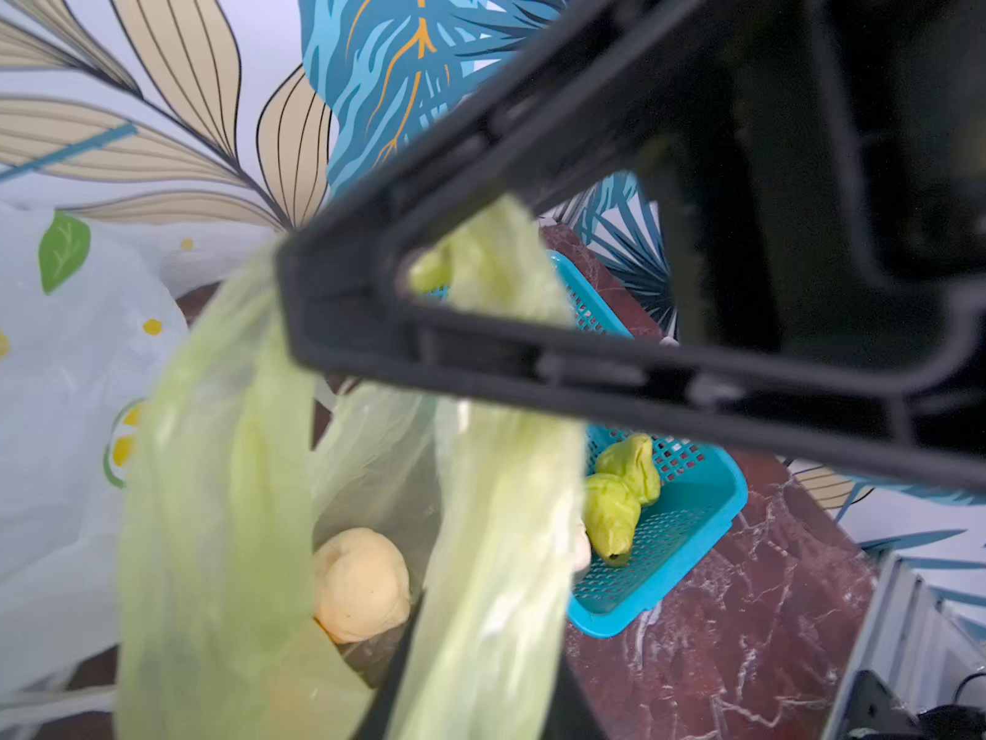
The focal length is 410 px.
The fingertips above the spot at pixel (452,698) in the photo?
Yes.
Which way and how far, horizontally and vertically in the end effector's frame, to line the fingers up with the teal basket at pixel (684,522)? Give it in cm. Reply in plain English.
Go 20.3 cm right and 21.9 cm down.
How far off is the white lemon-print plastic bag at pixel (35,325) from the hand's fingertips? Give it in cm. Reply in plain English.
About 32.1 cm straight-line.
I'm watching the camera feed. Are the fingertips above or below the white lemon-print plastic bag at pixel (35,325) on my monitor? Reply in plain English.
In the 2D image, the fingertips are below the white lemon-print plastic bag at pixel (35,325).
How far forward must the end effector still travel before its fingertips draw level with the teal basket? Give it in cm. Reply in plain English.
23.4 cm in the pointing direction.
